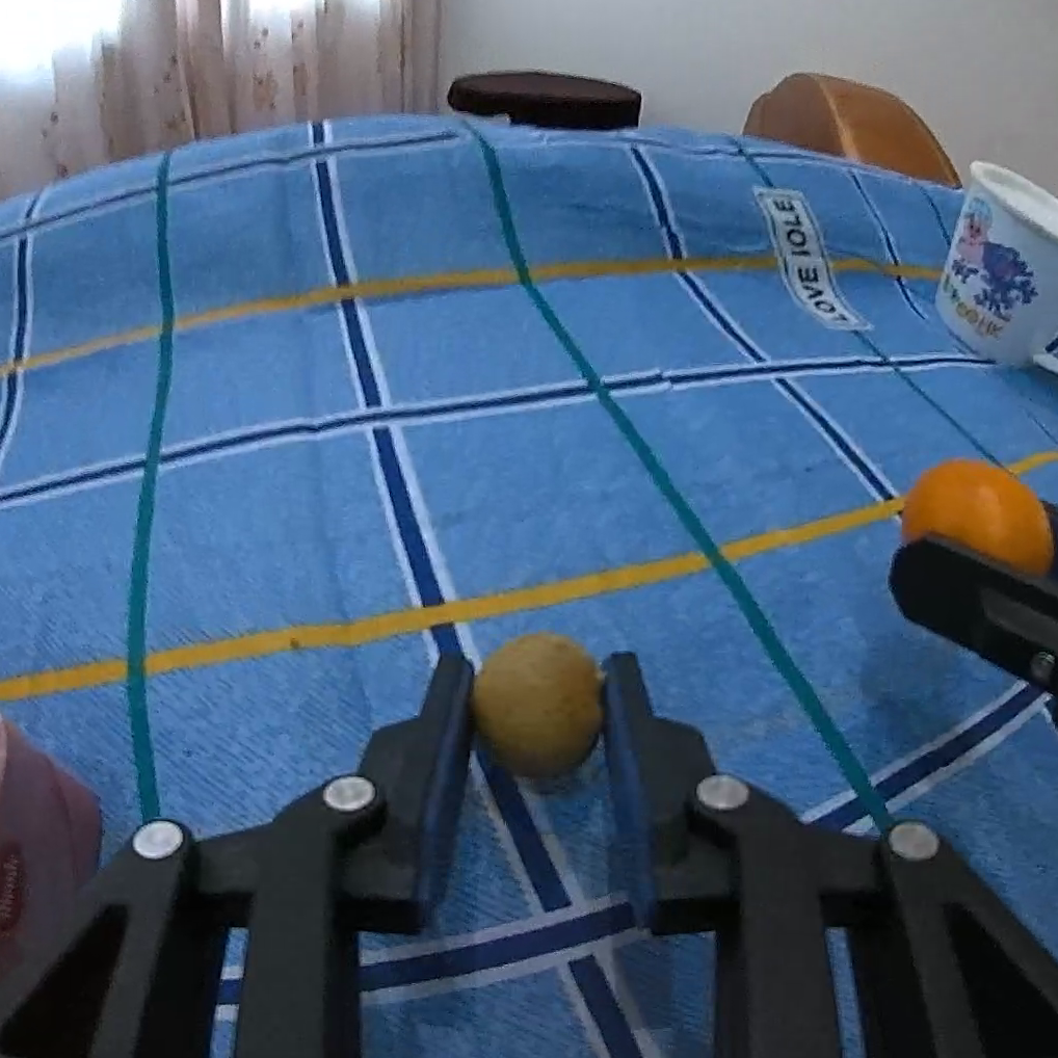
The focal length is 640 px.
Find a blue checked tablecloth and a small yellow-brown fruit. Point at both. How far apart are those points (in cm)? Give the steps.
Blue checked tablecloth: at (265, 510), depth ≈ 17.0 cm
Small yellow-brown fruit: at (537, 715), depth ≈ 10.4 cm
Difference across the image ≈ 8.5 cm
Depth difference = 17.0 - 10.4 = 6.6 cm
Distance = sqrt(difference across the image^2 + depth difference^2) = sqrt(8.5^2 + 6.6^2) = 10.8 cm
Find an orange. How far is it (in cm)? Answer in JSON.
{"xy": [977, 516], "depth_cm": 10.3}
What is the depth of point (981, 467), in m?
0.110
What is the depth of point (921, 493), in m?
0.116
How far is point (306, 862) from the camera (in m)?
0.064
